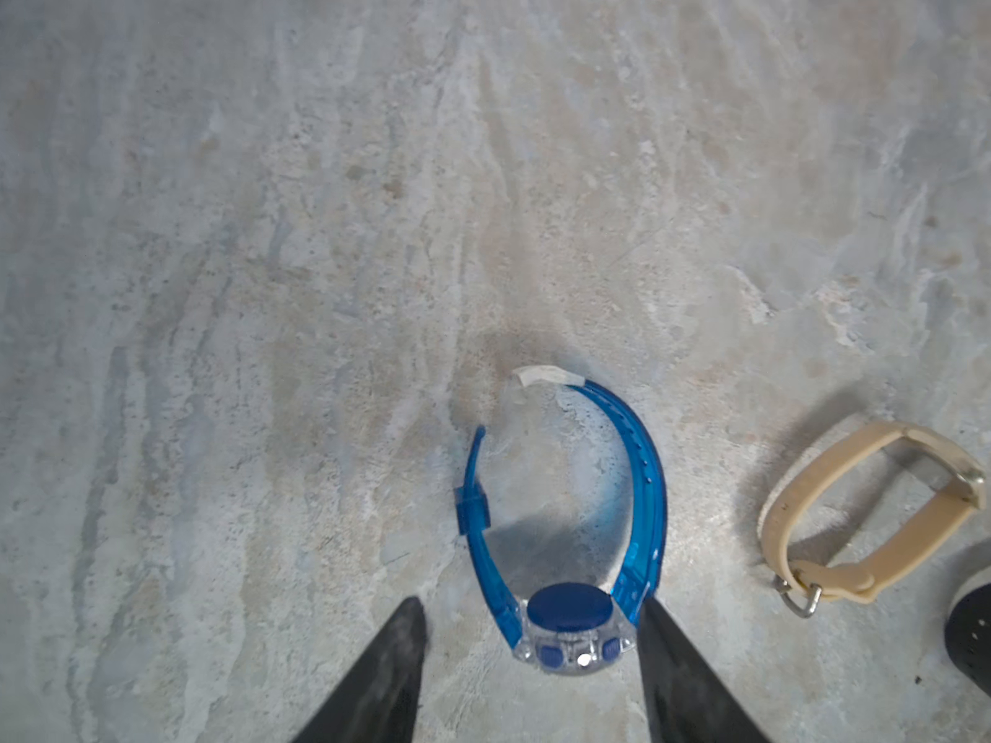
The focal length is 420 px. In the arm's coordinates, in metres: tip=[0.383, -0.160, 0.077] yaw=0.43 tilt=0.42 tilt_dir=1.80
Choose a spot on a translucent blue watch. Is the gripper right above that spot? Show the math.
Translucent blue watch: at (566, 618)
Going straight down, the gripper lands at: (518, 512)
Error right in the image ≈ 0.014 m
Error up in the image ≈ -0.023 m
Image right, in the arm's axes = (cos(yaw), sin(yaw)) = (cos(0.43), sin(0.43)) = (0.909, 0.417)
Image up, in the arm's axes = (-sin(yaw), cos(yaw)) = (-0.417, 0.909)
Move = error right · image right + error up · image up = 0.014 · (0.909, 0.417) + (-0.023) · (-0.417, 0.909) = (0.022, -0.015) m
Target = tip + move = (0.383, -0.160) + (0.022, -0.015) = (0.405, -0.175) m
Length of the move = √(0.022² + (-0.015)²) = 0.027 m
Lined up (within 0.02 m)? 0.027 ≥ 0.02, so no
